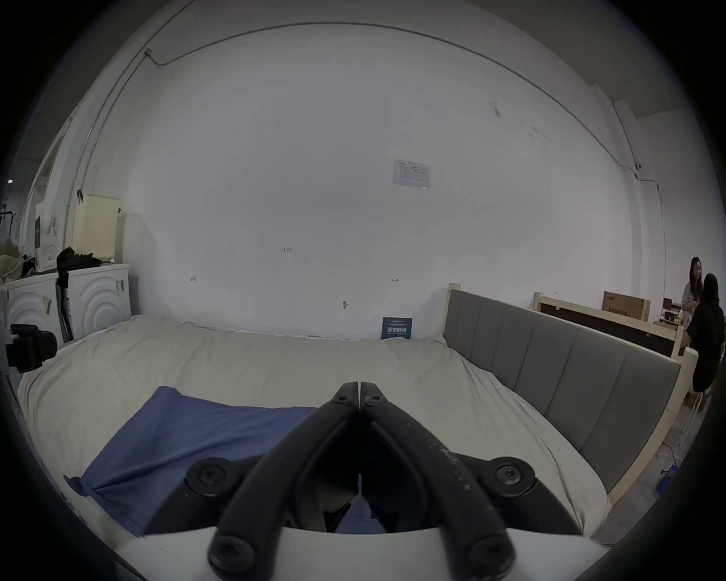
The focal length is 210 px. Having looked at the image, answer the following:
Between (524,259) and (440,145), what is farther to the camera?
(524,259)

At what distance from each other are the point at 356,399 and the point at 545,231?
1948 millimetres

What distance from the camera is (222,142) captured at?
0.98 m

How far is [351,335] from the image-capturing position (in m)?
1.22

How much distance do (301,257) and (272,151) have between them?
2.253 ft

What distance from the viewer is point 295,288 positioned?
1.16m

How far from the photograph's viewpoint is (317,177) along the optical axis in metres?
1.09

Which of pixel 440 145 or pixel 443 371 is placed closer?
pixel 443 371

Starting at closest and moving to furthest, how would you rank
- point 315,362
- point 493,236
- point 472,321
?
1. point 315,362
2. point 472,321
3. point 493,236

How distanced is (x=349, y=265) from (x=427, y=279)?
1.521ft

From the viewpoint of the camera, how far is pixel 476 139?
1.13 m

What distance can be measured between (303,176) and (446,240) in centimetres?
91.8

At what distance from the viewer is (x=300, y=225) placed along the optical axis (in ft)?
3.67

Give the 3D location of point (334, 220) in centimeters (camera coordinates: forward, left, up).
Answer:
(113.1, 16.0, 38.8)

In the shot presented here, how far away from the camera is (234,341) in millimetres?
902

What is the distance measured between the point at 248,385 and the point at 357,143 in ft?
4.33

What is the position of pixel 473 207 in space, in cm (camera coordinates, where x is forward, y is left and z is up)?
(119.5, -70.4, 53.8)

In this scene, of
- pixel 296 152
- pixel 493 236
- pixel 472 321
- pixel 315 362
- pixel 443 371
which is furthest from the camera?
pixel 493 236

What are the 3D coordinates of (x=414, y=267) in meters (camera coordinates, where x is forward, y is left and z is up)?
(1.209, -0.296, 0.135)

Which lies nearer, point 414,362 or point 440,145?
point 414,362

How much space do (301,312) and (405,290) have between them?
1.972 ft

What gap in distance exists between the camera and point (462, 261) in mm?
1233

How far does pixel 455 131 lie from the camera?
1.11m
